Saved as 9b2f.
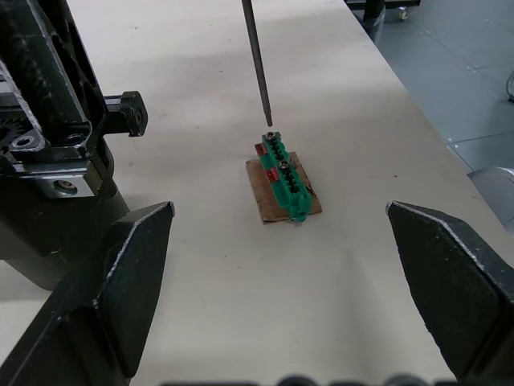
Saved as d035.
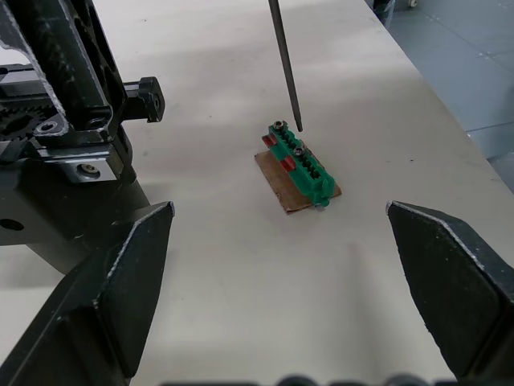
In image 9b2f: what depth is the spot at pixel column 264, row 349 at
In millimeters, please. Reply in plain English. It's 108 mm away.
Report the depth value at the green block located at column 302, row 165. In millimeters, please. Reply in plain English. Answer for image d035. About 149 mm.
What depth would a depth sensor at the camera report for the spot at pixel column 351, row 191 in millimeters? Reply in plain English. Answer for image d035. Estimated at 147 mm.
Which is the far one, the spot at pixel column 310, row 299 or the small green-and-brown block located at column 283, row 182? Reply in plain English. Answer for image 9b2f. Probably the small green-and-brown block located at column 283, row 182.
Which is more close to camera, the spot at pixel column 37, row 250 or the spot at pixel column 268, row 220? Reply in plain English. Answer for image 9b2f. Should be the spot at pixel column 37, row 250.
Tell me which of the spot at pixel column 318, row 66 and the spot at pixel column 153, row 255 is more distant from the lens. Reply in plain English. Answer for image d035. The spot at pixel column 318, row 66, by depth.
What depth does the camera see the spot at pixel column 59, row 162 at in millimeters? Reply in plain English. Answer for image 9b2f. Depth: 89 mm.
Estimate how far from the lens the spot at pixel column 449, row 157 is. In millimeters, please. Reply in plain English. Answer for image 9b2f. It's about 166 mm away.
